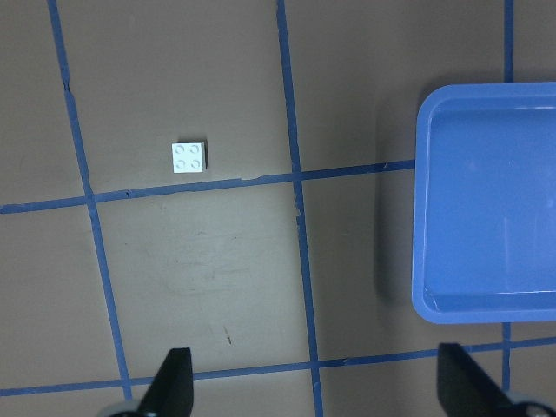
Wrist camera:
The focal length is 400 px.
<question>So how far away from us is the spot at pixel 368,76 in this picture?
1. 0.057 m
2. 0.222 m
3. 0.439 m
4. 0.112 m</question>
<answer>3.</answer>
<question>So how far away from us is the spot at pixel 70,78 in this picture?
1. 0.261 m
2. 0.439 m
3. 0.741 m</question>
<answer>2.</answer>
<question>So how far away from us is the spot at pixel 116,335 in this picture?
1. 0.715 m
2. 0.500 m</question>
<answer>2.</answer>
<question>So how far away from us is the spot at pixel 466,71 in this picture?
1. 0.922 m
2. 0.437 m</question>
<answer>2.</answer>
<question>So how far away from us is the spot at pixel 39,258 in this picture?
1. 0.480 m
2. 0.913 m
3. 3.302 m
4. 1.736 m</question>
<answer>1.</answer>
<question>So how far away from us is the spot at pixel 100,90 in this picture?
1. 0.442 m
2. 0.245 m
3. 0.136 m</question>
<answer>1.</answer>
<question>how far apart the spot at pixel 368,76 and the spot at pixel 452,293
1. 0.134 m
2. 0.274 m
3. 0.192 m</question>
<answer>2.</answer>
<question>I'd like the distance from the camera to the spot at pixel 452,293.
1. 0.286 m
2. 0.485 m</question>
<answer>2.</answer>
